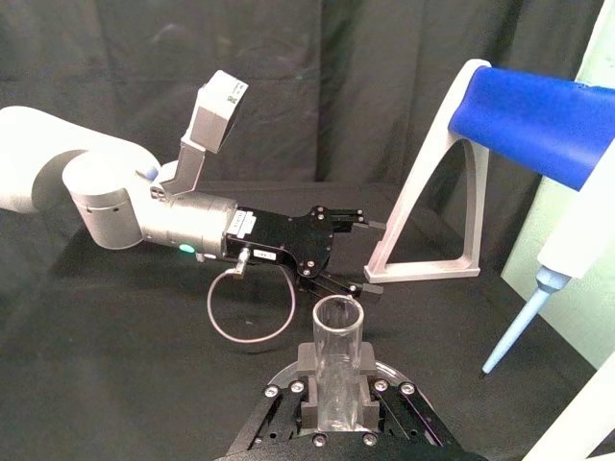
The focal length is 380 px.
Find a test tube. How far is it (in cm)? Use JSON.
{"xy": [338, 314], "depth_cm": 14.0}
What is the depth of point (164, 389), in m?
0.336
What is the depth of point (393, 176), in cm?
84.5
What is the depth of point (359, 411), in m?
0.137
